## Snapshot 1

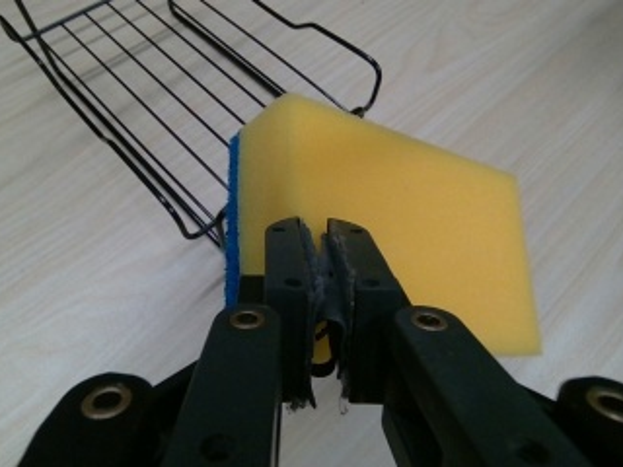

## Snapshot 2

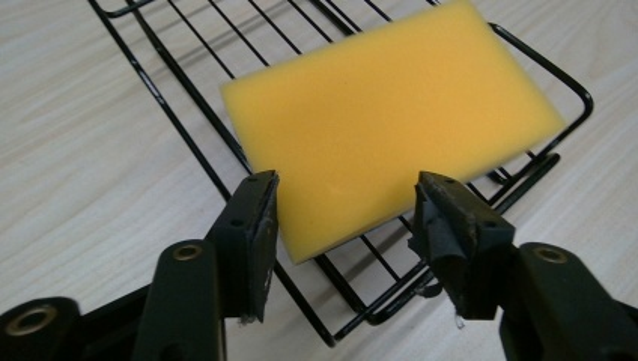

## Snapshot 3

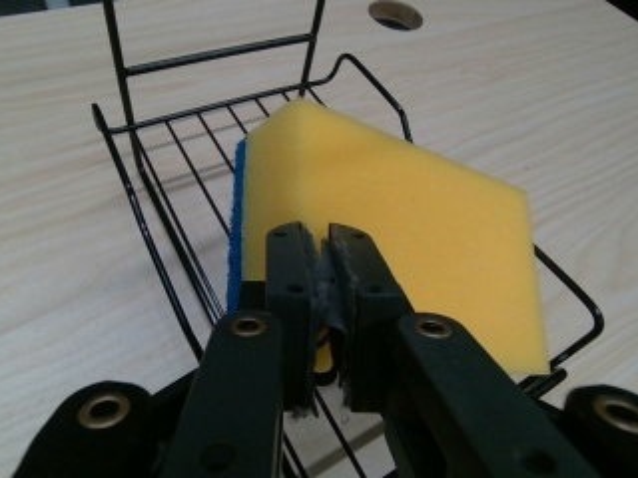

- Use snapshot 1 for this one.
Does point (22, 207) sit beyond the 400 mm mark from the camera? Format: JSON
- {"value": false}
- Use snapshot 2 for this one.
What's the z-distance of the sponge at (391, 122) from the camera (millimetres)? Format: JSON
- {"value_mm": 129}
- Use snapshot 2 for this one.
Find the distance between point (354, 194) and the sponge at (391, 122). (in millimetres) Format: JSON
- {"value_mm": 35}
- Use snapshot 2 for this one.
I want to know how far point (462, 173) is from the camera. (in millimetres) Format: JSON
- {"value_mm": 118}
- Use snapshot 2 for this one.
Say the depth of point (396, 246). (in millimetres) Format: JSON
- {"value_mm": 167}
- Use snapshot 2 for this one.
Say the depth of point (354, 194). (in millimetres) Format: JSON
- {"value_mm": 116}
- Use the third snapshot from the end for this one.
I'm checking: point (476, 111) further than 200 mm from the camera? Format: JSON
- {"value": true}
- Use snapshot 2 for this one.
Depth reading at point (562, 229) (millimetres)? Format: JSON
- {"value_mm": 173}
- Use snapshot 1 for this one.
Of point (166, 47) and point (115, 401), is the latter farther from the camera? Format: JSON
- {"value": false}
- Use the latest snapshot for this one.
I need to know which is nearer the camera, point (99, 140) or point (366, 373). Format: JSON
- {"value": "point (366, 373)"}
